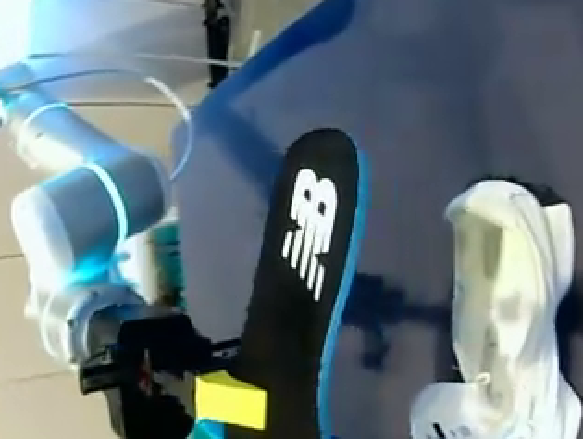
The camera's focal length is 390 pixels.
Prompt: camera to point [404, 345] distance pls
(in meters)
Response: 0.43

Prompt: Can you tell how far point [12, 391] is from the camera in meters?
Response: 1.70

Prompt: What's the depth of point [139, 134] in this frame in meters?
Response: 2.08

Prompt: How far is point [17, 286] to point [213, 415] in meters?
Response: 2.13

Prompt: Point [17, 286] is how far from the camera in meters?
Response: 1.74

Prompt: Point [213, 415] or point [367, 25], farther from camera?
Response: point [367, 25]

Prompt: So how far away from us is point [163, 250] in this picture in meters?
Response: 1.74

